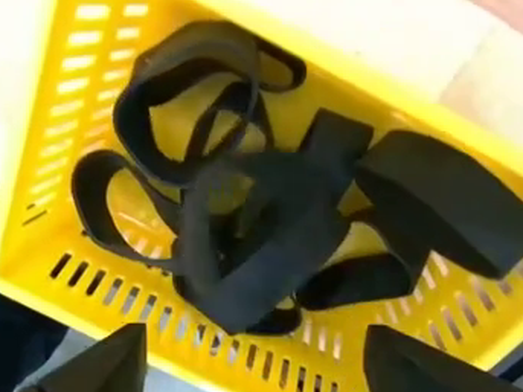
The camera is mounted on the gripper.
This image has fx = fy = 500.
> Relative move from jaws to the yellow basket at (177, 356) in meters? Leave out the unit. Positive means right and up and forward.
-0.022, -0.037, 0.054
